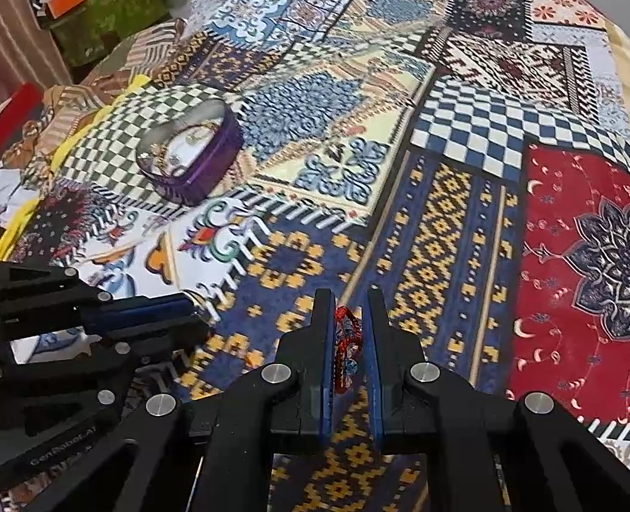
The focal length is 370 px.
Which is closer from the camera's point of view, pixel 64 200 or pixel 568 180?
pixel 568 180

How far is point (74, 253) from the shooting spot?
290 mm

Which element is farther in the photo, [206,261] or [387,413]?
[206,261]

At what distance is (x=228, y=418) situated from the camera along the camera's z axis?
0.232 feet

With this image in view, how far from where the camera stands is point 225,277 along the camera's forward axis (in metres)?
0.208

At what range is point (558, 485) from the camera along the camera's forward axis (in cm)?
4.4

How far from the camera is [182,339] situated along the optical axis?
17.4 cm

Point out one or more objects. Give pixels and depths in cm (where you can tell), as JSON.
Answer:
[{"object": "patchwork bedspread", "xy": [472, 186], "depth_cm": 23.0}, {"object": "green box", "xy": [102, 13], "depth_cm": 111.9}, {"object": "red cord bracelet", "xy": [347, 338]}]

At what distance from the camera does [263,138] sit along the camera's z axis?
313 millimetres

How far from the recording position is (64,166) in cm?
38.8

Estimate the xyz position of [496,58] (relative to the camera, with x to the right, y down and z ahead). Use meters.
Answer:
(0.218, -0.234, 0.359)

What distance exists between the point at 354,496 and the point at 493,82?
1.260 ft

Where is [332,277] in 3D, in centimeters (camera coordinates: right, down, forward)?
(0.9, 1.2, 19.7)

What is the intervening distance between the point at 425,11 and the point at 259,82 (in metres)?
0.340

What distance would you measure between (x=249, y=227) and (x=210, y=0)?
558 millimetres

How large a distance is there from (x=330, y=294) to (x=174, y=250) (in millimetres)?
148

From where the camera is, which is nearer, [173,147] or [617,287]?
[617,287]

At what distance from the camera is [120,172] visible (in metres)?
0.352
